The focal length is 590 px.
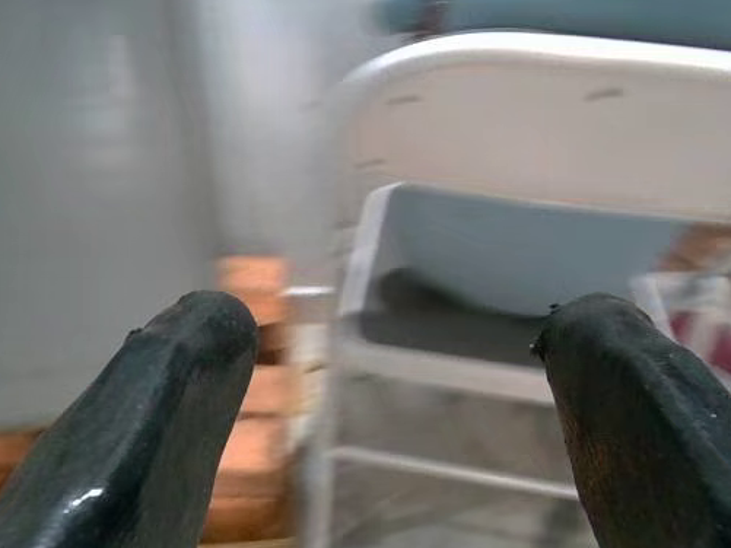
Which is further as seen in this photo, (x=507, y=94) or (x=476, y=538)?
(x=476, y=538)

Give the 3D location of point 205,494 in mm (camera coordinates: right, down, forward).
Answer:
(-23, 32, 83)

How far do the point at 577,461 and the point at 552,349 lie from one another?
1.9cm

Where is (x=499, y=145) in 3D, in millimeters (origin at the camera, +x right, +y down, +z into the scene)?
(106, -102, 470)

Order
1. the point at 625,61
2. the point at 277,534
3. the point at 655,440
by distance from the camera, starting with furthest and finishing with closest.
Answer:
1. the point at 277,534
2. the point at 625,61
3. the point at 655,440

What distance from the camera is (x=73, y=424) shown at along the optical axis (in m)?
0.060

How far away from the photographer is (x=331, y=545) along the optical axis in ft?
2.840

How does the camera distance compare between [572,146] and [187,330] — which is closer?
[187,330]

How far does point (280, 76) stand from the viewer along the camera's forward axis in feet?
3.118

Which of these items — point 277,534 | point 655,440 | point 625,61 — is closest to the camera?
point 655,440

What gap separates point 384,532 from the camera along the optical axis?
884 millimetres

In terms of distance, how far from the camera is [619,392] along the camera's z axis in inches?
3.01

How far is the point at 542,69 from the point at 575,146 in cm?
8.4

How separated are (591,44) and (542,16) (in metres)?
0.044

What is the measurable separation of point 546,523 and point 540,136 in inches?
27.04

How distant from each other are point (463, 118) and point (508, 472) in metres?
0.713

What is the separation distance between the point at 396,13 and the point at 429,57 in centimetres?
7.8

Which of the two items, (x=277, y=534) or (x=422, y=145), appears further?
(x=277, y=534)

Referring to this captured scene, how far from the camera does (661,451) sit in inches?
2.61

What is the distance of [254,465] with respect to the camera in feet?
2.498

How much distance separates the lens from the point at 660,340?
78mm

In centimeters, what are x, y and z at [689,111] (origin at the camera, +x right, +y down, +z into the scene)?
(22.4, -11.3, 41.6)

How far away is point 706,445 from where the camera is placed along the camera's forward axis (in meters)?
0.061
